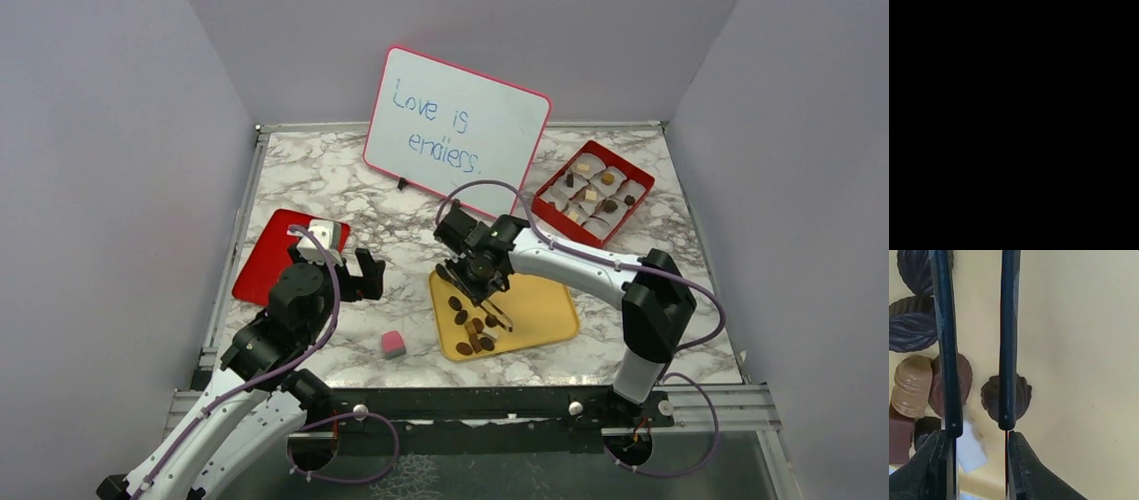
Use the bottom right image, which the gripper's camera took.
Which has the larger depth value, the spot at (1120,287) or the spot at (1086,422)?
spot at (1086,422)
Which has the larger depth value, the spot at (905,496) or the spot at (913,417)?
spot at (913,417)
What's the distance from my viewpoint to the spot at (1087,363), in inches? Digits only.
8.6
What's the z-distance of the spot at (895,449) from the camera, in inches? Digits only.
8.7
What's the distance to the spot at (1091,389) from the camera position, in inches? Digits only.
9.0
